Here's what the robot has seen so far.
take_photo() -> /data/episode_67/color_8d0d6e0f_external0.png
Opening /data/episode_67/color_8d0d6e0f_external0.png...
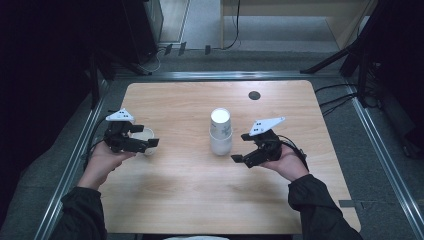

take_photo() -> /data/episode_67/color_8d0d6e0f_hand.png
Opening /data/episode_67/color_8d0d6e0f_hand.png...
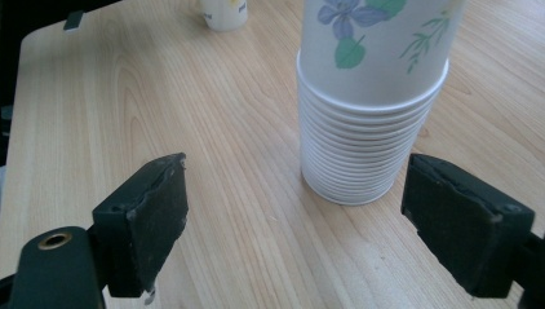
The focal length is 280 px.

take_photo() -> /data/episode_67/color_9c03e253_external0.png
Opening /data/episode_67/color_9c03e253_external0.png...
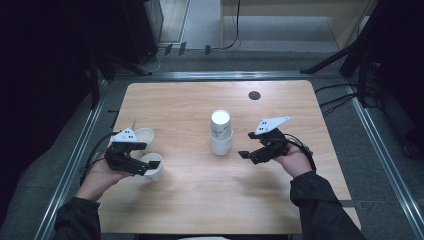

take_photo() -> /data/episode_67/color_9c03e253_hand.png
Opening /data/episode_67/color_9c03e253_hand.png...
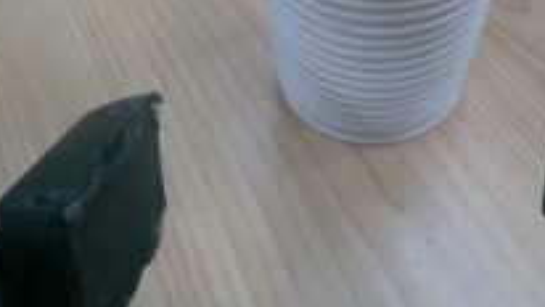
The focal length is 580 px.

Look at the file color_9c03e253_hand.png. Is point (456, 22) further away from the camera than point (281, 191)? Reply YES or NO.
NO.
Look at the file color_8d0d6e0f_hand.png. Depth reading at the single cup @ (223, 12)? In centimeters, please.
About 32.2 centimeters.
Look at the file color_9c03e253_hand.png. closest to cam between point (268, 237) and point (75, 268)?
Point (75, 268).
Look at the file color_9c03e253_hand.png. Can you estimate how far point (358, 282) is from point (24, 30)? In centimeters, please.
About 17.5 centimeters.
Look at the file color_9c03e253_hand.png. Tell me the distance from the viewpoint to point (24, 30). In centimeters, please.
About 25.0 centimeters.
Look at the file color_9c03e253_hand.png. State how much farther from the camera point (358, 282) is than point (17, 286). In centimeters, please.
About 11.7 centimeters.
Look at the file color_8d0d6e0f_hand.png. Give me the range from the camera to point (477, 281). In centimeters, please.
About 6.7 centimeters.
